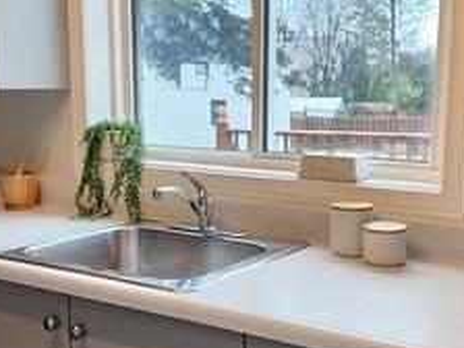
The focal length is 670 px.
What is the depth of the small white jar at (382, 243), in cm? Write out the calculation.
Opposite edges: (384, 220), (384, 267)
Physical size ≈ 10.9 cm
Size in pixels = 267 − 220 = 47 px
Depth = focal length × physical size / size in pixels = 670 × 10.9 / 47 = 155.4 cm
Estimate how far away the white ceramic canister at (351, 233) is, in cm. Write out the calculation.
Opposite edges: (351, 201), (351, 258)
Physical size ≈ 13.8 cm
Size in pixels = 258 − 201 = 57 px
Depth = focal length × physical size / size in pixels = 670 × 13.8 / 57 = 162.2 cm
